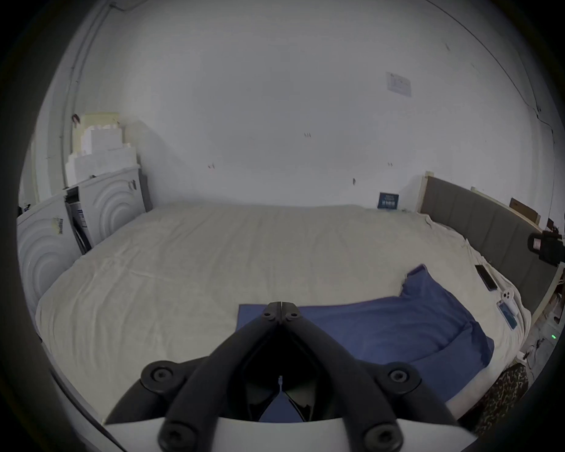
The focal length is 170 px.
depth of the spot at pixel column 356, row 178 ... 109.0 centimetres
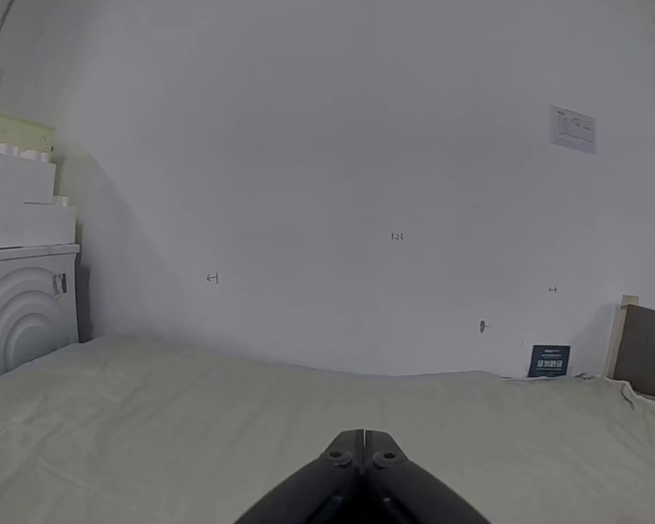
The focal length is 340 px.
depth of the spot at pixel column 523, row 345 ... 109.5 centimetres
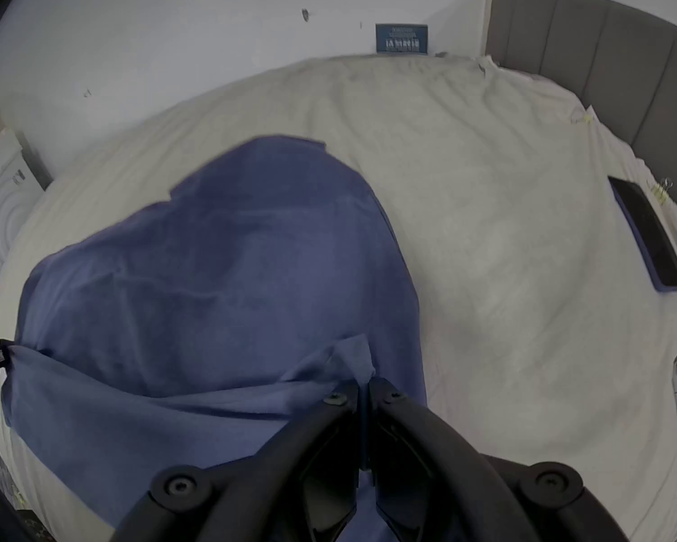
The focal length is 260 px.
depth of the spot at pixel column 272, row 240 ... 19.5 centimetres
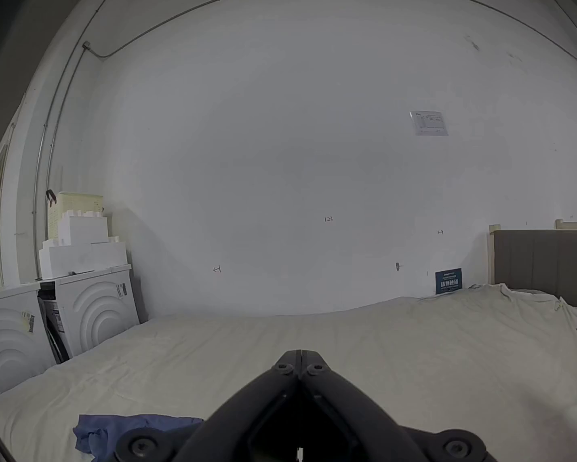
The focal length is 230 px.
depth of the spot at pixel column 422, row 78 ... 107.7 centimetres
